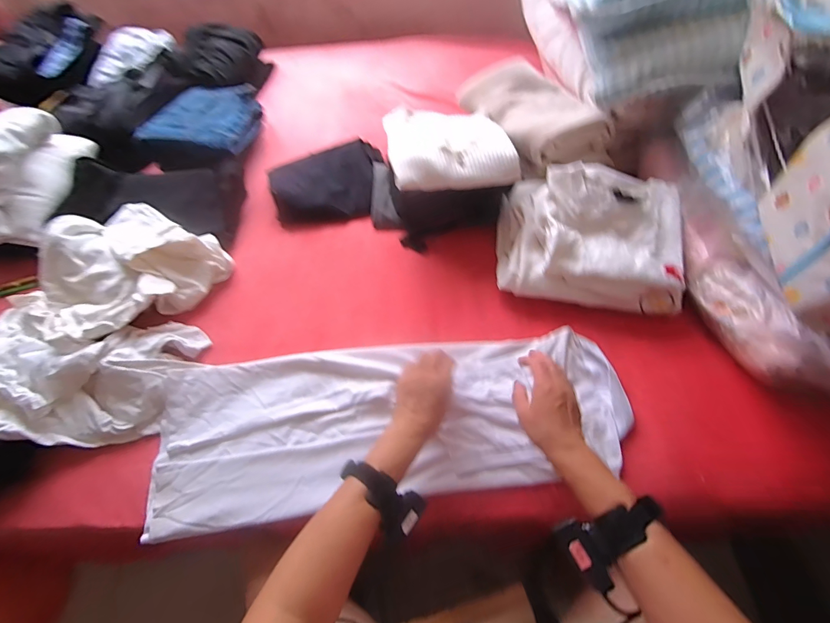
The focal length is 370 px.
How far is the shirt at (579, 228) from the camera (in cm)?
68.7
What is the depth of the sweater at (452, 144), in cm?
70.2
